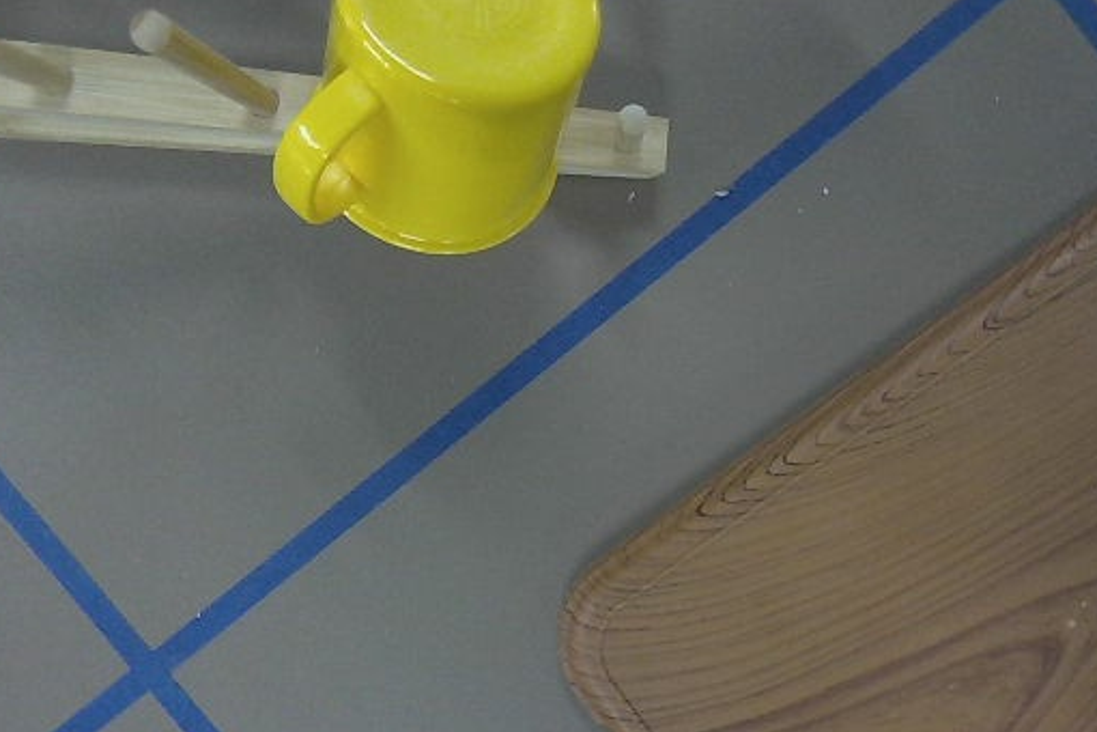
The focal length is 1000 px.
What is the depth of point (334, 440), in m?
0.35
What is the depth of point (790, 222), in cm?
34.6
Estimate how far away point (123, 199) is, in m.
0.35
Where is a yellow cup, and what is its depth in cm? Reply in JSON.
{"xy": [463, 31], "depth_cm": 23.7}
